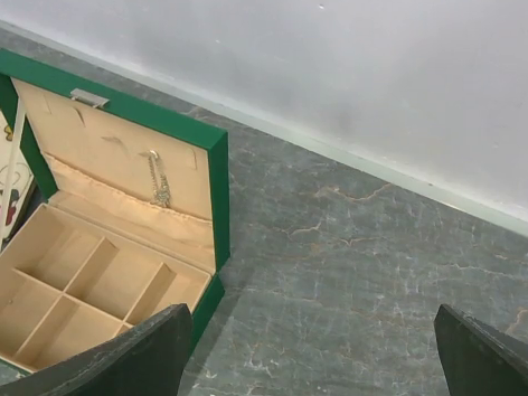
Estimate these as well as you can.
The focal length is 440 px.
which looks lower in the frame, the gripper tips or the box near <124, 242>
The gripper tips are lower in the frame.
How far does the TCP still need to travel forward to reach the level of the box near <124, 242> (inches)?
Approximately 10.2 inches.
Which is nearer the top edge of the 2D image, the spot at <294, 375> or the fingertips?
The fingertips are closer to the top edge than the spot at <294, 375>.
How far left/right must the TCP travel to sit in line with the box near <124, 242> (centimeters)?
Roughly 22.0 centimeters left.
